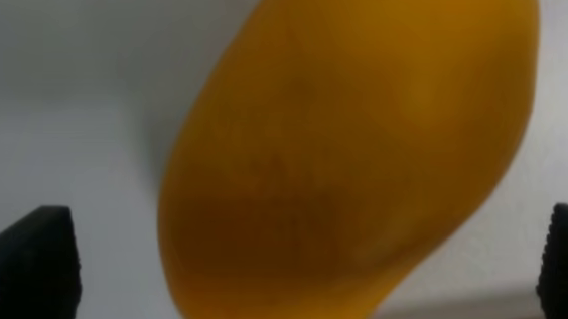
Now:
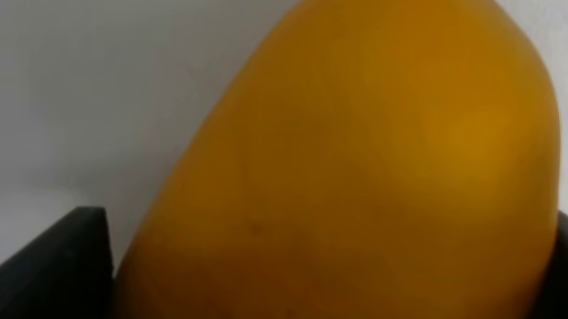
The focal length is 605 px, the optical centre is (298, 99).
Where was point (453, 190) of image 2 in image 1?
[432, 59]
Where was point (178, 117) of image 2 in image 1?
[212, 44]
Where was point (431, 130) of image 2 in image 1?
[413, 13]
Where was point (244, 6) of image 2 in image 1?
out of view
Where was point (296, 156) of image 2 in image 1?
[309, 40]
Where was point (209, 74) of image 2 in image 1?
[237, 6]
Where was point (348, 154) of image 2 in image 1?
[349, 35]
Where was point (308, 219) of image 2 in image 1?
[320, 87]
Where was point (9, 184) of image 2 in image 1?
[72, 109]
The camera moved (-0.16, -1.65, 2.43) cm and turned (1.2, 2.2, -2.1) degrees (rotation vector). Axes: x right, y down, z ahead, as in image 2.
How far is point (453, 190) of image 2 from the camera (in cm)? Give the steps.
Same point in image 1: (432, 59)
Lens distortion: small
Corrected for the turn = (432, 59) rotated by (-1.2, -2.2, 2.1) degrees = (409, 76)
Disparity in y = 76 - 190 = -114 px
Pixels from centre = 76 - 99 = -23 px
Depth = (focal length · move down - pixels from centre · move ahead) / disparity = (605 · (-1.65) - (-23) · 2.43) / (-114) = (-998.25 - (-55.89)) / (-114) = -942.36 / (-114) = 8.3 cm
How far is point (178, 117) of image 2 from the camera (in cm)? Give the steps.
Same point in image 1: (212, 44)
Lens distortion: small
Corrected for the turn = (212, 44) rotated by (-1.2, -2.2, 2.1) degrees = (190, 53)
Disparity in y = 53 - 117 = -64 px
Pixels from centre = 53 - 99 = -46 px
Depth = (focal length · move down - pixels from centre · move ahead) / disparity = (605 · (-1.65) - (-46) · 2.43) / (-64) = (-998.25 - (-111.78)) / (-64) = -886.47 / (-64) = 13.9 cm
